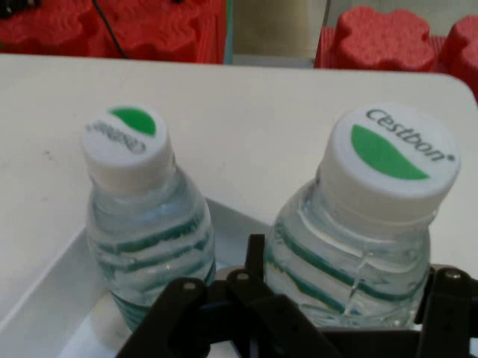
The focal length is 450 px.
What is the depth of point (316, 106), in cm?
45.3
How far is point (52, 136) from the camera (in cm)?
42.6
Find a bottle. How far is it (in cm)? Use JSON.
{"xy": [150, 235], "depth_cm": 19.1}
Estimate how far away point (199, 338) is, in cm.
13.1
